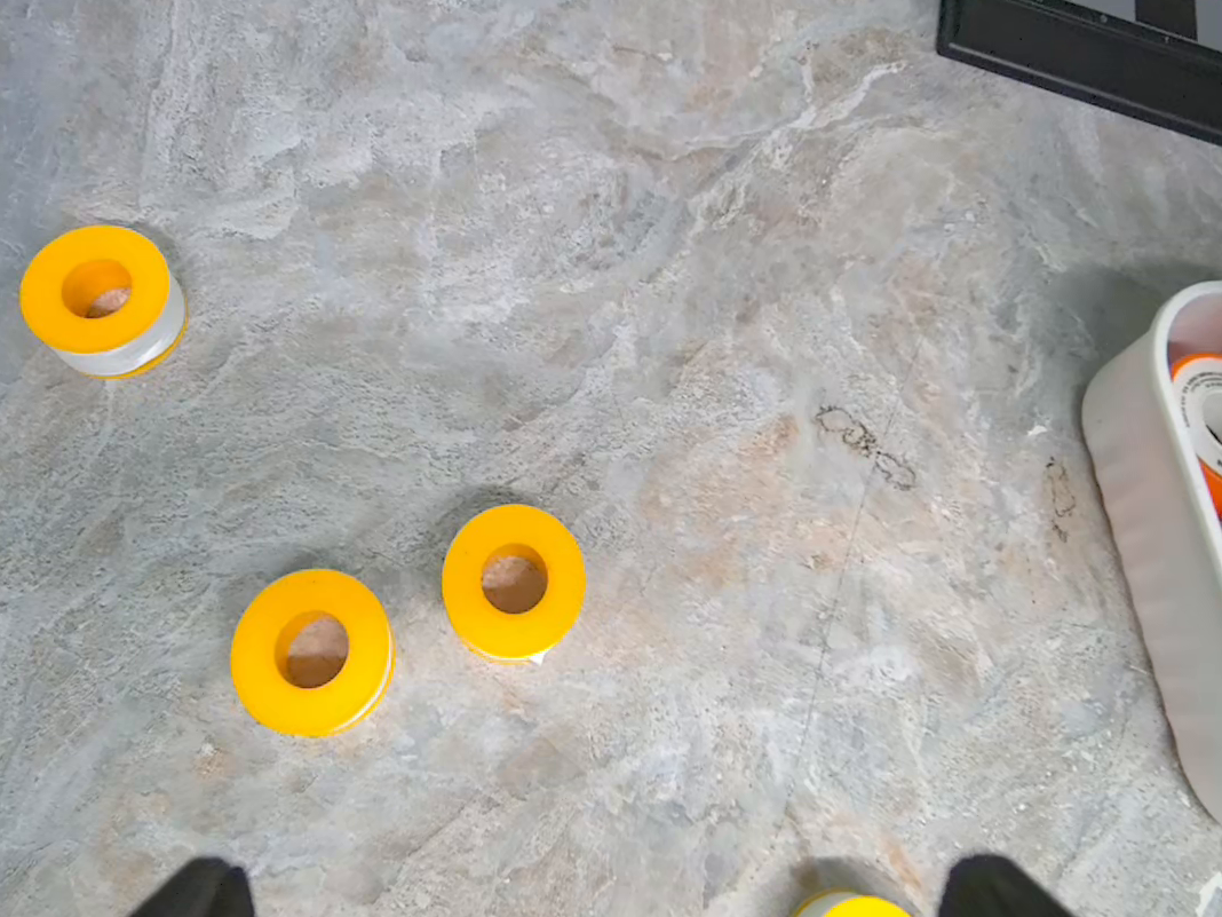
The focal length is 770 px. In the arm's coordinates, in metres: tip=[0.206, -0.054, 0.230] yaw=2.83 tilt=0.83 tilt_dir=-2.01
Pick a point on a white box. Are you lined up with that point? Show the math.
White box: pixel (1127, 461)
Going straight down, the gripper lands at: (523, 789)
Gap right in the picture ≈ 0.283 m
Gap up in the picture ≈ 0.133 m
Picture right, in the arm's axes = (cos(yaw), sin(yaw)) = (cos(2.83), sin(2.83)) = (-0.952, 0.307)
Picture up, in the arm's axes = (-sin(yaw), cos(yaw)) = (-0.307, -0.952)
Move = gap right × picture right + gap up × picture up = 0.283 × (-0.952, 0.307) + 0.133 × (-0.307, -0.952) = (-0.310, -0.040) m
Goal = tip + move = (0.206, -0.054) + (-0.310, -0.040) = (-0.104, -0.094) m
Length of the move = √((-0.310)² + (-0.040)²) = 0.313 m
Lined up (within 0.02 m)? 0.313 ≥ 0.02, so no
